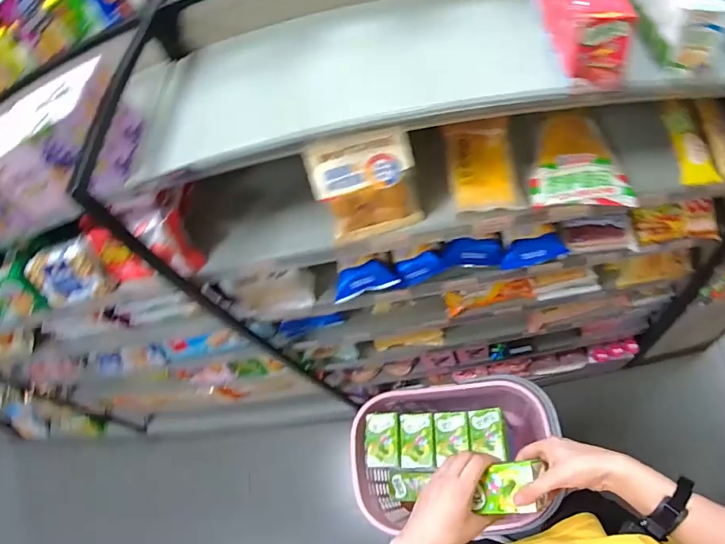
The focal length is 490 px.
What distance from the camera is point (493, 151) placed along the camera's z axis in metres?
0.64

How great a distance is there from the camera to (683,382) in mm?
1490

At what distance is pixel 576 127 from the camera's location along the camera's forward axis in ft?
2.17

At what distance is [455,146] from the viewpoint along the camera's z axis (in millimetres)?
650

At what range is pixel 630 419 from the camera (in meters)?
1.41

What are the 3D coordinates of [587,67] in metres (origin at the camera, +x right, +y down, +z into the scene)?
(0.233, -0.226, 0.455)

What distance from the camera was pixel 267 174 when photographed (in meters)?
0.81

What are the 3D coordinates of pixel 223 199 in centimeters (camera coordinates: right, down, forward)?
(-24.0, -11.7, 79.9)

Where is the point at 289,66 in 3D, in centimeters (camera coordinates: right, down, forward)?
(-11.1, -26.9, 61.2)

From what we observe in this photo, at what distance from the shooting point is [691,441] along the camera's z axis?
55.69 inches

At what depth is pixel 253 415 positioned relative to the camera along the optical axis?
166.0 cm

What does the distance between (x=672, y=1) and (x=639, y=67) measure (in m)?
0.10

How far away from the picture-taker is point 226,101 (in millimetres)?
628
